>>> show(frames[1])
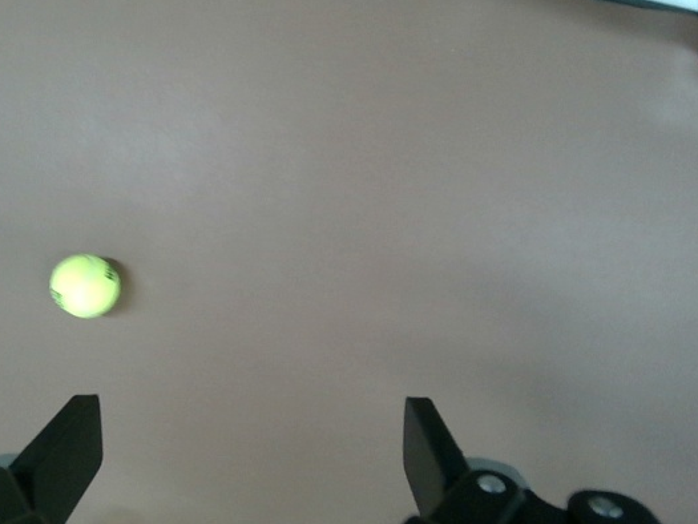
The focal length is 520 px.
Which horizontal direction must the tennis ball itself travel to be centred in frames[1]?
right
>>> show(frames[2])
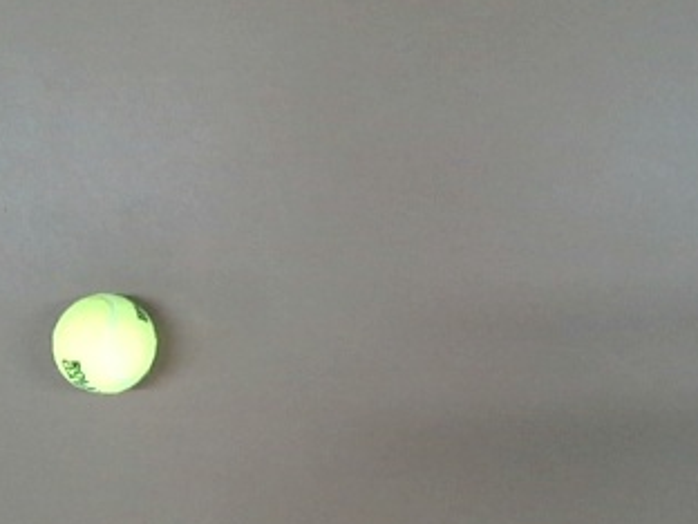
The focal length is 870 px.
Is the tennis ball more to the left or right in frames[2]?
left
